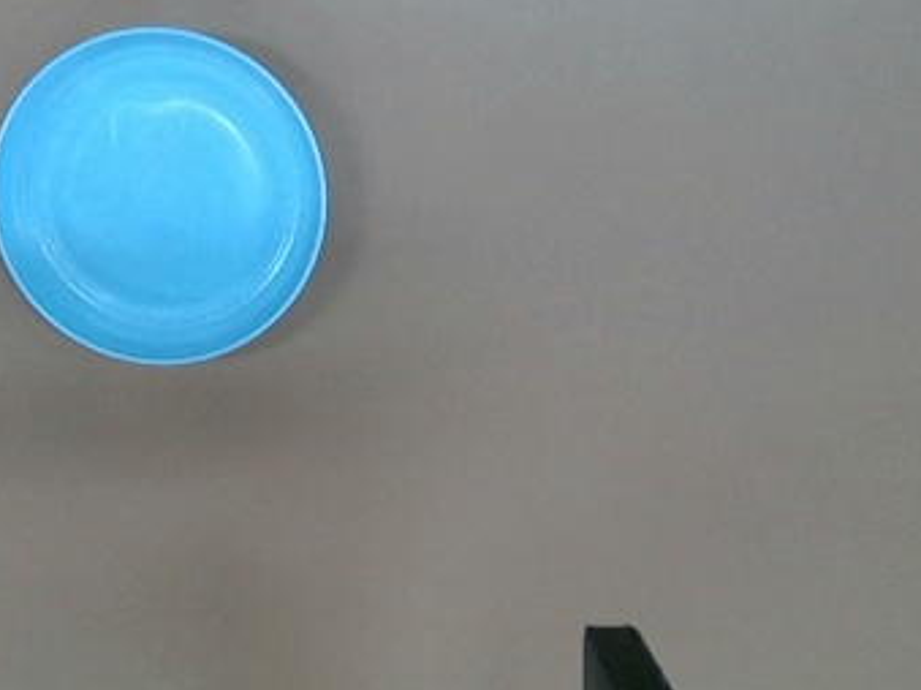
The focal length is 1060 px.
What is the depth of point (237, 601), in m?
0.69
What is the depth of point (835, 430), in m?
0.65
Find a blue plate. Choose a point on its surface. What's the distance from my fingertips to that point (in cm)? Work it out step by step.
Where the fingertips would meet: pixel (273, 648), depth ~ 16.4 cm
Blue plate: pixel (158, 191), depth ~ 63.3 cm
Ahead = object depth - fingertip depth = 63.3 - 16.4 = 46.9 cm
Right of the fingertips ~ -10.0 cm
Down from the fingertips ~ -10.4 cm
Straight-line distance = sqrt(ahead**2 + right**2 + down**2) = sqrt(46.9**2 + (-10.0)**2 + (-10.4)**2) = 49.1 cm
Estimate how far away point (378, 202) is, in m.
0.63
